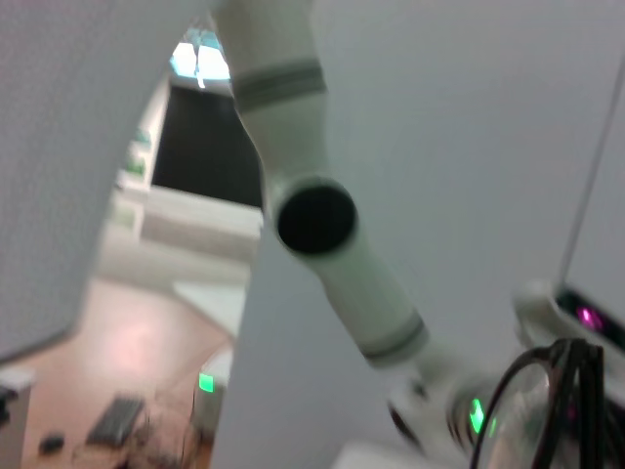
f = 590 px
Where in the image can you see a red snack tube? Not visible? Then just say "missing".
missing

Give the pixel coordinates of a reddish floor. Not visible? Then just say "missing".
(x=107, y=343)

